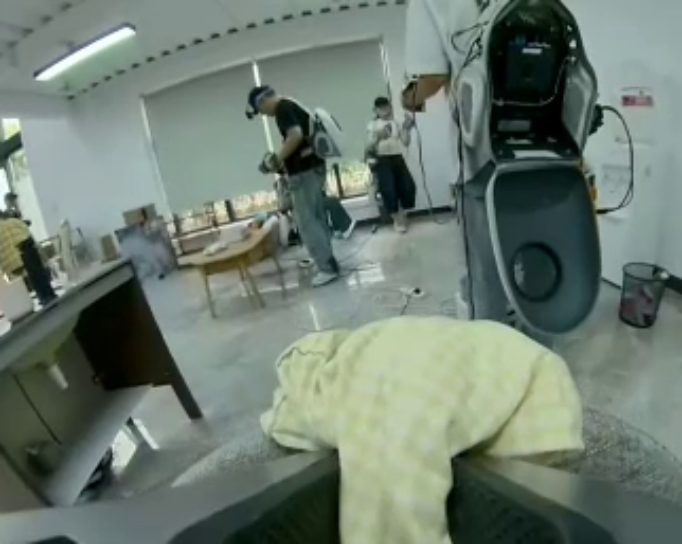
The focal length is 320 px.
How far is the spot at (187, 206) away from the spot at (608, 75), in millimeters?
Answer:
Approximately 4754 mm.
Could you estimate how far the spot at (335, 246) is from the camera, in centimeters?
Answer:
It's 346.6 cm away.
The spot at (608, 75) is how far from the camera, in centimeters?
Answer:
About 120.8 cm from the camera.
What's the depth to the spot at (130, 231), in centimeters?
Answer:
Its depth is about 397.3 cm.
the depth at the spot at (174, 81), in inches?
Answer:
150.7 in, roughly.
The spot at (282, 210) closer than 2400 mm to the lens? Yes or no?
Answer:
no
